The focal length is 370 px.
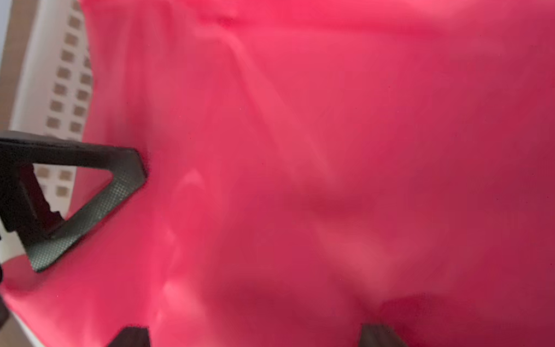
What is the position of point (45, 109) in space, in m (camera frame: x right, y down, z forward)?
(-0.155, -0.039, 0.224)

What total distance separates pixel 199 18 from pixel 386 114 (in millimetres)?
78

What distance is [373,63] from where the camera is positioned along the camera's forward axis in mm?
100

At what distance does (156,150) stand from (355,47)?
0.09 meters

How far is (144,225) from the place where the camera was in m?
0.15

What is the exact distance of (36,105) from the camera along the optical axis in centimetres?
22.0

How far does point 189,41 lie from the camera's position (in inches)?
5.35

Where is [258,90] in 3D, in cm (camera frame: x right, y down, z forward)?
(-0.7, -2.5, 11.8)

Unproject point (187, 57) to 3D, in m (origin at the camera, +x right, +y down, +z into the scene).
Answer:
(-0.035, -0.042, 0.137)

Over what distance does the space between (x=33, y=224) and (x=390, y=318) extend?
0.16m

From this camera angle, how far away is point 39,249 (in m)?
0.17

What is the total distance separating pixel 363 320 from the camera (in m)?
0.11

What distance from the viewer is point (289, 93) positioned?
0.11m

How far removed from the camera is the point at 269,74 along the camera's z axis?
0.377 ft

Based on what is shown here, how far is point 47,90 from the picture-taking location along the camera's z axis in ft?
0.73
